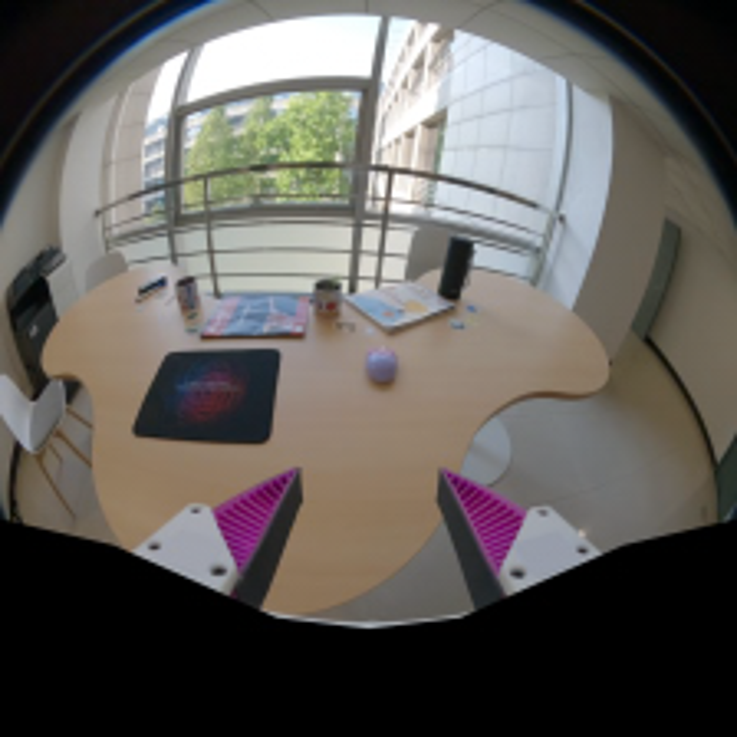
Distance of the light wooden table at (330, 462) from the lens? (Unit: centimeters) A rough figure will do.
43cm

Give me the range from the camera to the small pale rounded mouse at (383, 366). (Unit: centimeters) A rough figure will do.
56cm

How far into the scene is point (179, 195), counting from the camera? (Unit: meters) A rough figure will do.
1.57m

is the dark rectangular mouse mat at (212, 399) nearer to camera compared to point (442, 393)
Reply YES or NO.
YES

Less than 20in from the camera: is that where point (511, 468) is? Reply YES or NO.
NO

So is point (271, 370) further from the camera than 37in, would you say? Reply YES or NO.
NO

